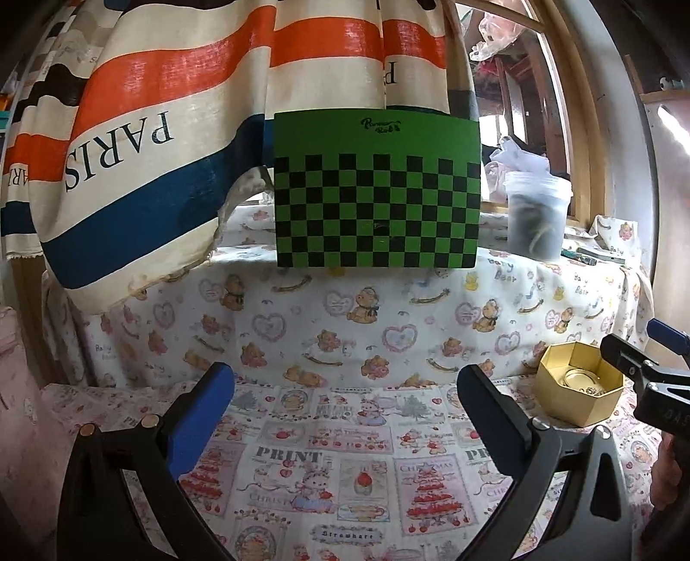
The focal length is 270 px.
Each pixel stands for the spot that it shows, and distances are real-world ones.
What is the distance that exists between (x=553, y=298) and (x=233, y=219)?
0.434 meters

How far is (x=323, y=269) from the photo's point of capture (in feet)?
0.794

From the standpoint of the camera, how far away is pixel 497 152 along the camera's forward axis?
1.330 ft

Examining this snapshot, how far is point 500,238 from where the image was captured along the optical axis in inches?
13.02

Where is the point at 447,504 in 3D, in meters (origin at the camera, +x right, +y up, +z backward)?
(0.075, -0.155, -0.131)

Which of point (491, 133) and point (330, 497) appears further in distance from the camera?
point (491, 133)

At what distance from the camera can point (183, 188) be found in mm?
211

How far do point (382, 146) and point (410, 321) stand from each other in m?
0.166

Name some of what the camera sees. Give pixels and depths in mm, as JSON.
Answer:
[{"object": "striped curtain", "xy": [151, 129], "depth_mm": 168}]

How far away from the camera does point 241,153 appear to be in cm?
20.6

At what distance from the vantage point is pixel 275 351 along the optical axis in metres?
0.269

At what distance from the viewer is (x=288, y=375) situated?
10.92 inches

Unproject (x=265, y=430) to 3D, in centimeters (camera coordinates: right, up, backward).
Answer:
(-7.1, -12.9, -21.0)

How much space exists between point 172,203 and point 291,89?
194 mm

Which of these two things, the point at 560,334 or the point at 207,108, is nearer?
the point at 207,108

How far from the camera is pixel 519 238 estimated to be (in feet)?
0.878

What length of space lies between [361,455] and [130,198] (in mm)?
305

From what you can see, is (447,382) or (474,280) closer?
(474,280)
